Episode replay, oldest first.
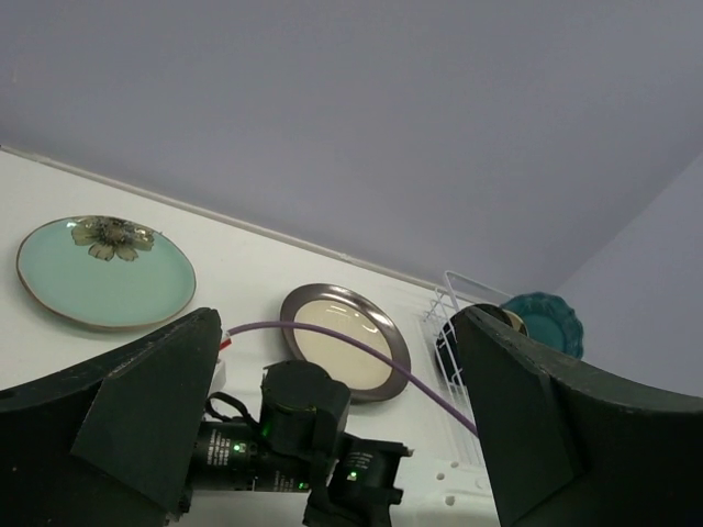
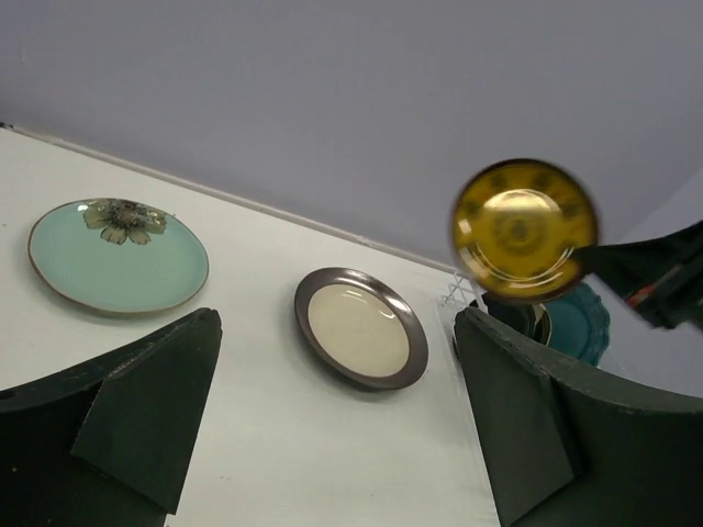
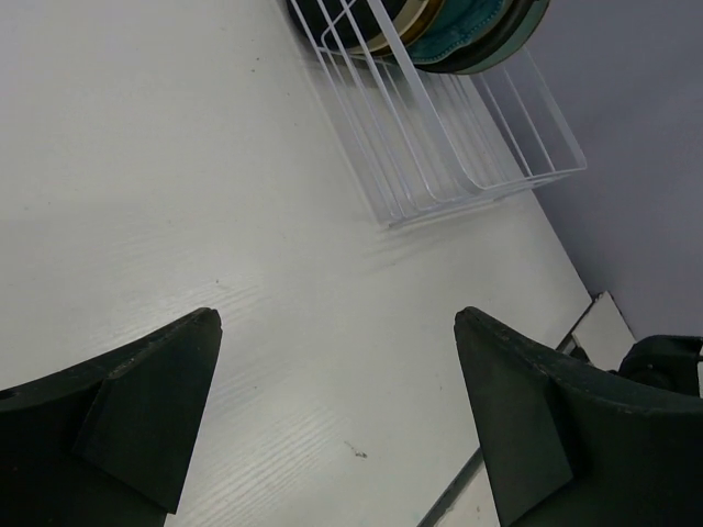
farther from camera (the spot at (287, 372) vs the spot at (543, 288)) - The spot at (543, 288)
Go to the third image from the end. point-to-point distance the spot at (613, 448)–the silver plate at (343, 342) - 61.3 centimeters
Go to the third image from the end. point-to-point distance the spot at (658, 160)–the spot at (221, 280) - 88.1 centimeters
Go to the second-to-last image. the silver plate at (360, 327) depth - 65.1 centimeters
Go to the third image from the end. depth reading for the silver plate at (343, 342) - 66.5 centimeters
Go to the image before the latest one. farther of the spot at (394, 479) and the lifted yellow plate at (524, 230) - The spot at (394, 479)
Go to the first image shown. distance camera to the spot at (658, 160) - 86.6 centimeters
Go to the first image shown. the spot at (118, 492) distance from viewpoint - 8.8 centimeters
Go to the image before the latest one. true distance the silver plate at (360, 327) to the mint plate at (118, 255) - 34.3 centimeters
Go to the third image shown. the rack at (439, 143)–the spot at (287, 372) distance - 21.0 centimeters
